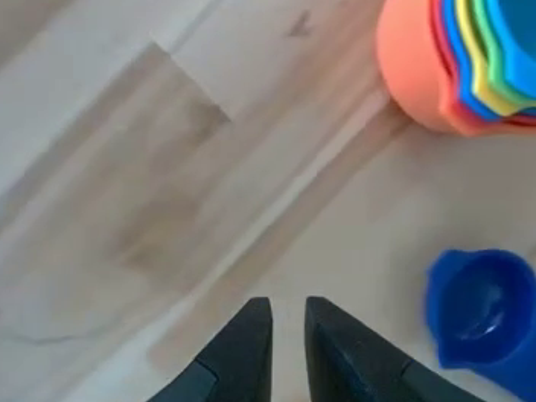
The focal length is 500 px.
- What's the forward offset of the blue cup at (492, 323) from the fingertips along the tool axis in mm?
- Roughly 104 millimetres.
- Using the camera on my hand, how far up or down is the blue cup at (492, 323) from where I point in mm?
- 61 millimetres down.
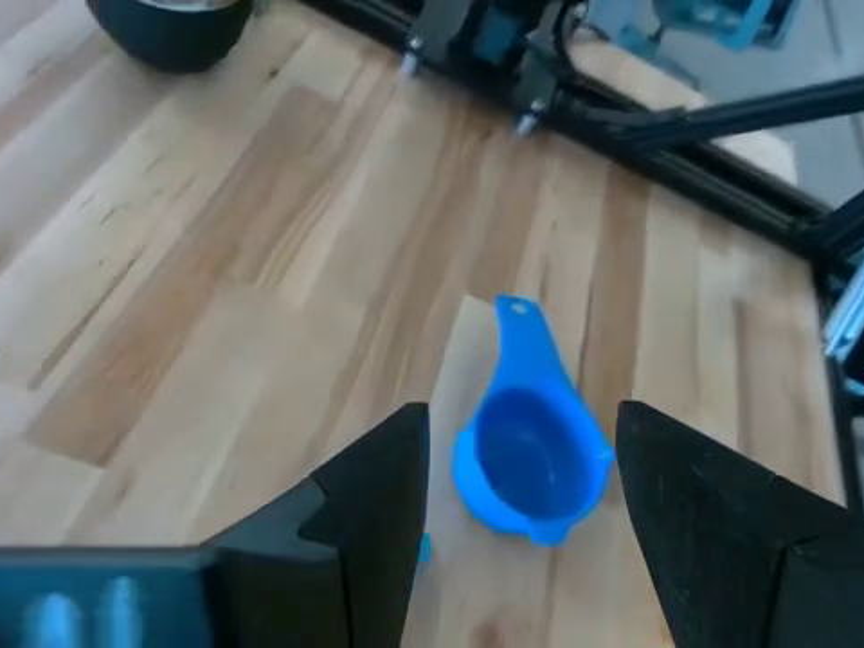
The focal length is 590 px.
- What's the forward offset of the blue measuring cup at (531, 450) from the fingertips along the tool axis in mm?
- Roughly 189 millimetres.
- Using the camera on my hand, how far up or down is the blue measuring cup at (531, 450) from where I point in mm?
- 121 millimetres down.
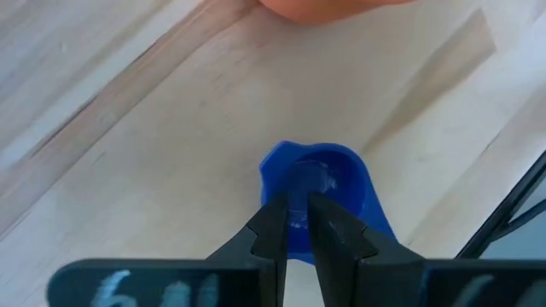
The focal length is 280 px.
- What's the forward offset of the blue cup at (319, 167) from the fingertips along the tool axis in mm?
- Roughly 30 millimetres.
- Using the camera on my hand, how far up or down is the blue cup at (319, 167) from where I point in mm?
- 3 millimetres up.
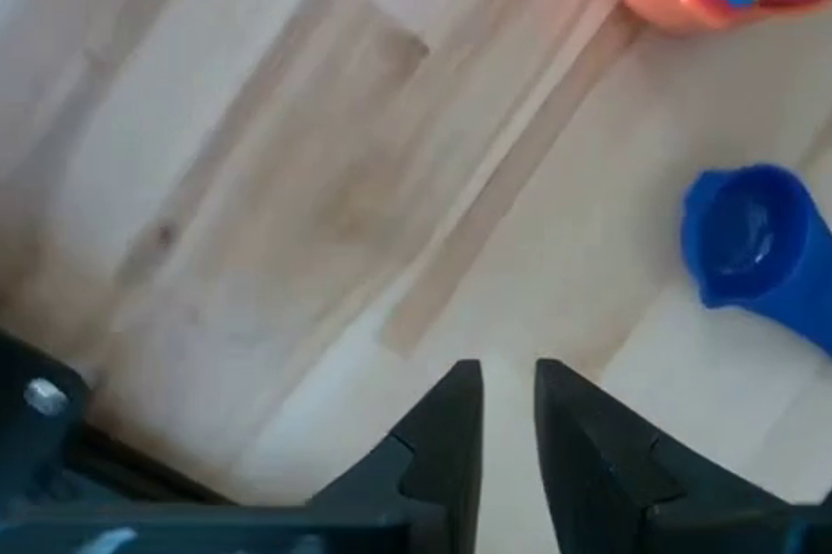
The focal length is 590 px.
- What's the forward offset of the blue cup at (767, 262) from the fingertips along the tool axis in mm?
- Roughly 128 millimetres.
